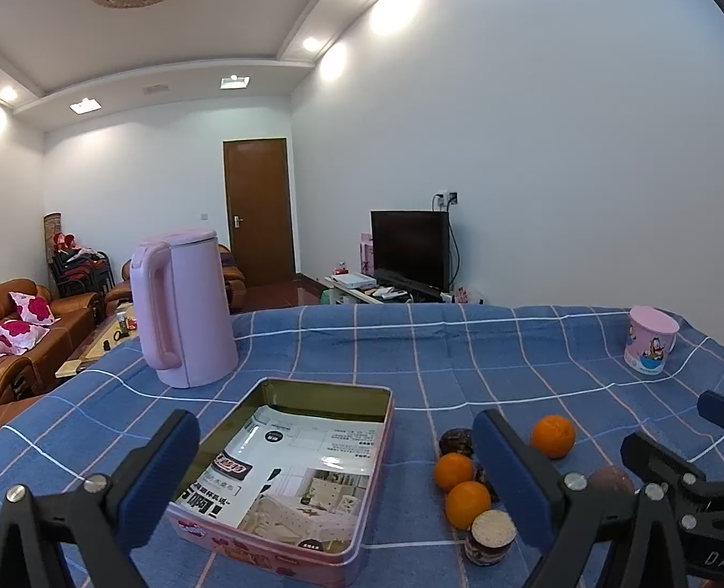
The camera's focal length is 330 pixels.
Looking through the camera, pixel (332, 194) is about 3.3 meters away.
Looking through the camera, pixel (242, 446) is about 0.3 meters away.
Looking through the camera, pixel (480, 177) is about 1.6 meters away.
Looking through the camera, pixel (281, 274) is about 4.5 meters away.
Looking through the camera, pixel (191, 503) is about 0.2 meters away.
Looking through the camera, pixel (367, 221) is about 2.7 meters away.
